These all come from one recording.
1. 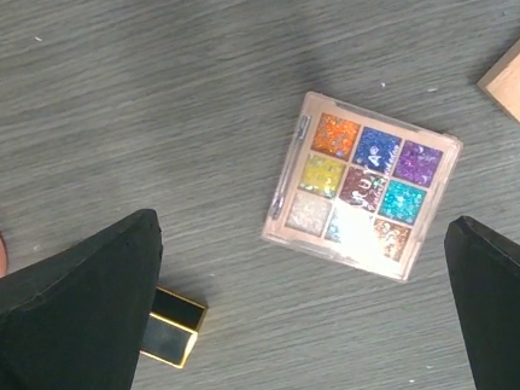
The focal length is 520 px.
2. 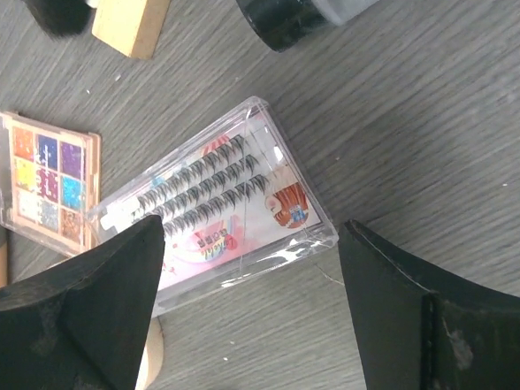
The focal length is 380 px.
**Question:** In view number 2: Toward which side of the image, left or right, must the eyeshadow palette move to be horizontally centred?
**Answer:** Right.

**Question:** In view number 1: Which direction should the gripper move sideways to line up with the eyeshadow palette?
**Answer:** Right.

